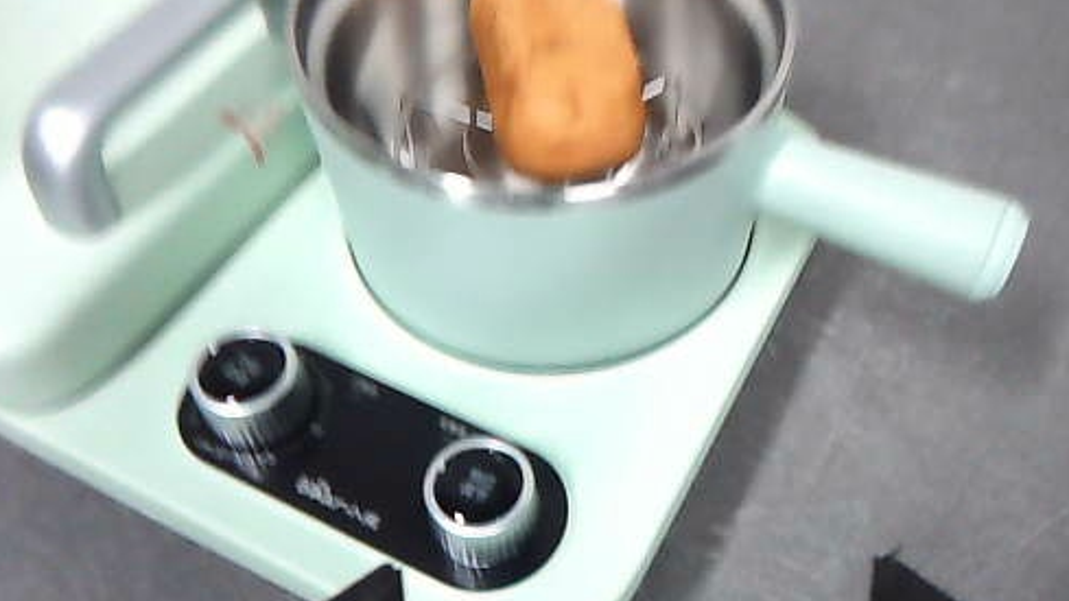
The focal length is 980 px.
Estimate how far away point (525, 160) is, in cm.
31.8
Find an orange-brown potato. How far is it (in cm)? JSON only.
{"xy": [558, 55], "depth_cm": 30.5}
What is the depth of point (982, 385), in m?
0.409
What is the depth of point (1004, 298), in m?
0.436
